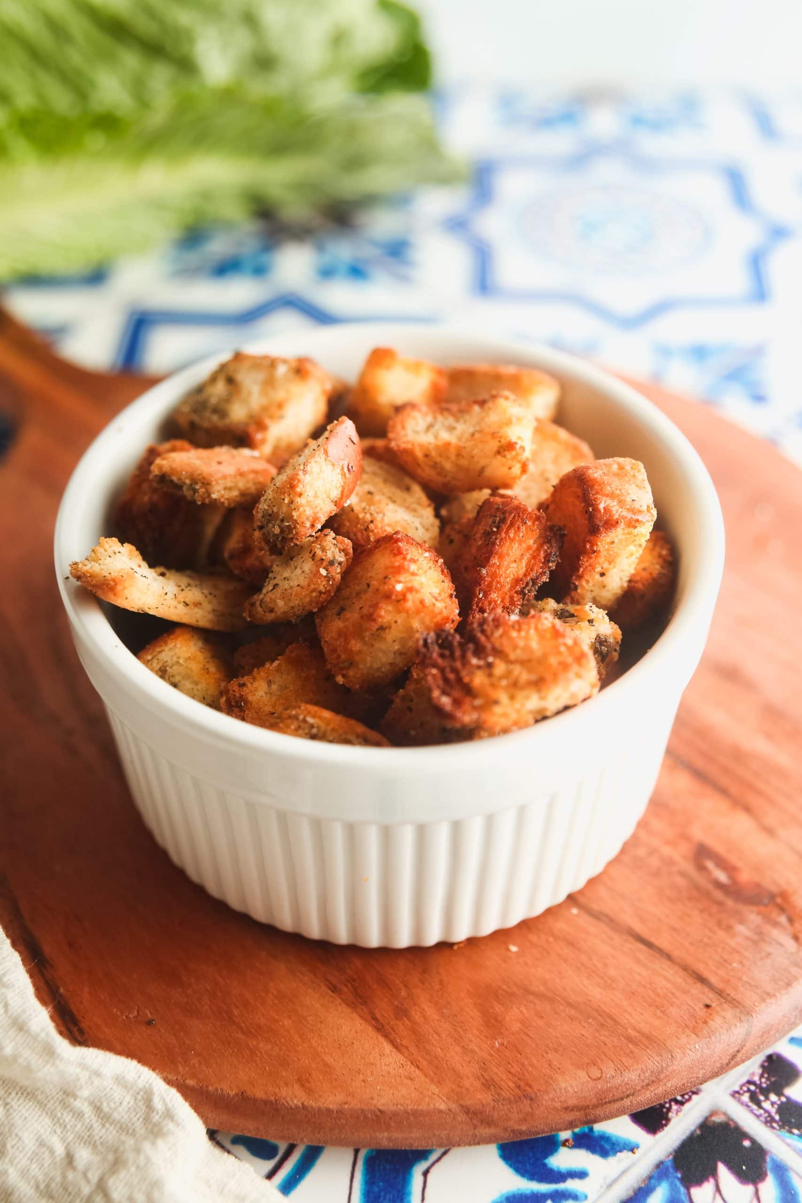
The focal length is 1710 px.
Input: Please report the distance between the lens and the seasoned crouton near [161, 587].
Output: 250 millimetres
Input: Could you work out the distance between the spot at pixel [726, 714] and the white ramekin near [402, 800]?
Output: 90 millimetres
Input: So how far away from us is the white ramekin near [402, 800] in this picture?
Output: 231 millimetres
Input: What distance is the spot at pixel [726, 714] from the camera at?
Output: 300 millimetres
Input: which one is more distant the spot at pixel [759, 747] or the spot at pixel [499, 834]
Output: the spot at pixel [759, 747]
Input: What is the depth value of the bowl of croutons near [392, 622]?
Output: 235 millimetres
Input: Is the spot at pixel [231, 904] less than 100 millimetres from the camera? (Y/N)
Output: N
